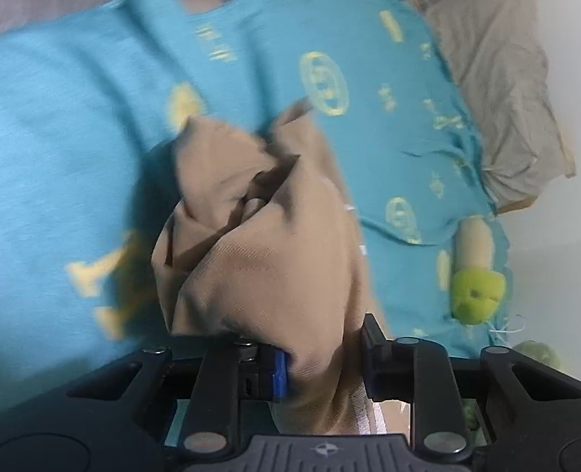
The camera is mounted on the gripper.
Prompt: From the camera's viewpoint, is pixel x=77, y=36 closer in than the grey pillow at x=497, y=90? (Y/N)
Response: Y

Prompt: Quick sanity check: the turquoise blanket at x=10, y=150 more than 300 millimeters out from the camera? (Y/N)
Response: N

Prompt: Tell me how far into the scene pixel x=243, y=1 sits, measured from the camera. Use millimetres.
Response: Pixel x=243, y=1 sits about 324 millimeters away.

Prompt: What depth does the camera see pixel x=207, y=290 at in millimetres?
Response: Roughly 126 millimeters from the viewpoint.

Prompt: How much is the distance from the turquoise blanket at x=10, y=150 to pixel x=543, y=423 in millimetres?
Response: roughly 215 millimeters

Prompt: From where the camera stands, is pixel x=145, y=16 or pixel x=543, y=423 closer?
Response: That's pixel x=543, y=423.

Prompt: i need the depth for pixel x=513, y=281
Use millimetres.
Response: 1355 millimeters or so.

Prompt: Work out how far pixel x=72, y=363 is from the camera's viewpoint. Use millimetres.
Response: Its depth is about 164 millimeters.

